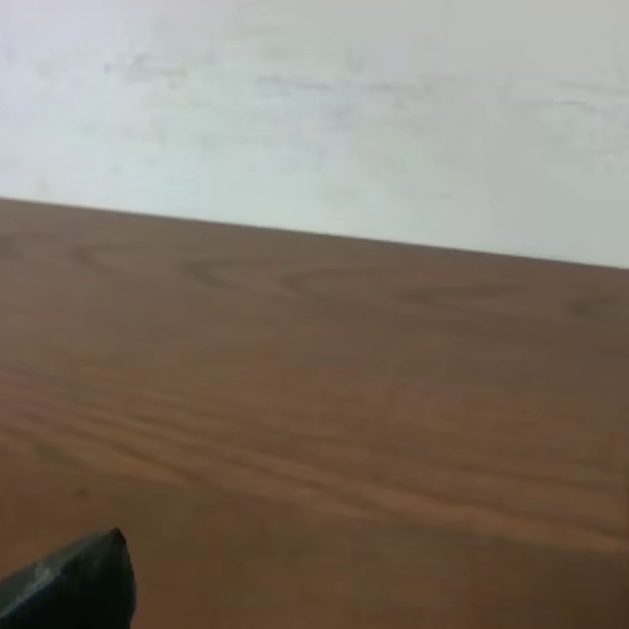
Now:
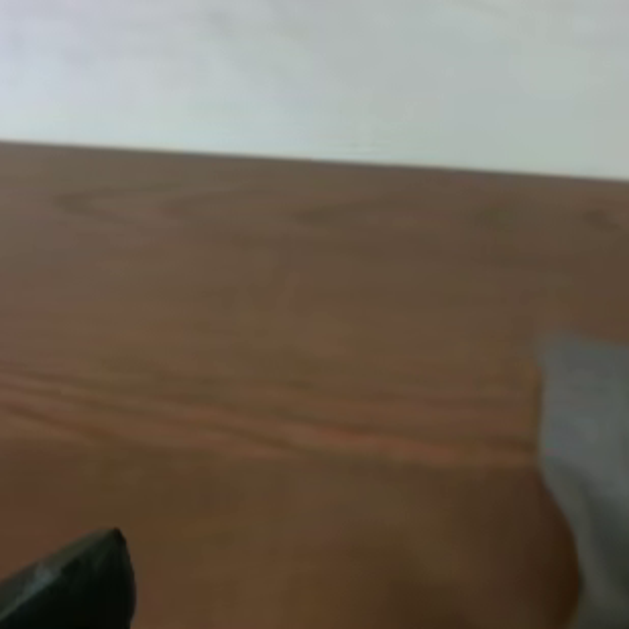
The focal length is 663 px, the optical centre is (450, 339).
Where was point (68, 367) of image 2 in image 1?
[172, 413]
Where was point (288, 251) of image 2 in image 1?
[383, 324]
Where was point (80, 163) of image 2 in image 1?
[197, 235]
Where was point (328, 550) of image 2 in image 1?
[414, 615]
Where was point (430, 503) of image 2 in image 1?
[519, 578]
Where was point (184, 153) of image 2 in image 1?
[291, 232]
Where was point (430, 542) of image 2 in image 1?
[519, 618]
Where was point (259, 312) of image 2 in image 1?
[354, 378]
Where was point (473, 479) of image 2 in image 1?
[564, 558]
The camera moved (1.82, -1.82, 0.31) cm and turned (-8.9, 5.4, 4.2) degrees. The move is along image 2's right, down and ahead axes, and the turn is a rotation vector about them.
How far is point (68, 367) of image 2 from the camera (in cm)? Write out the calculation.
Match in image 1: (172, 413)
Lens distortion: small
Without the rotation = (172, 413) rotated by (8.9, -5.4, -4.2) degrees = (100, 334)
Disparity in y = 334 - 367 = -33 px
Pixels from centre = 334 - 339 = -5 px
Depth = (focal length · move down - pixels from centre · move ahead) / disparity = (663 · (-1.82) - (-5) · 0.31) / (-33) = (-1206.66 - (-1.55)) / (-33) = -1205.11 / (-33) = 36.5 cm
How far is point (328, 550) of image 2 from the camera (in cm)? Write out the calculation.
Match in image 1: (414, 615)
Lens distortion: small
Without the rotation = (414, 615) rotated by (8.9, -5.4, -4.2) degrees = (370, 506)
Disparity in y = 506 - 550 = -44 px
Pixels from centre = 506 - 339 = 167 px
Depth = (focal length · move down - pixels from centre · move ahead) / disparity = (663 · (-1.82) - 167 · 0.31) / (-44) = (-1206.66 - 51.77) / (-44) = -1258.43 / (-44) = 28.6 cm
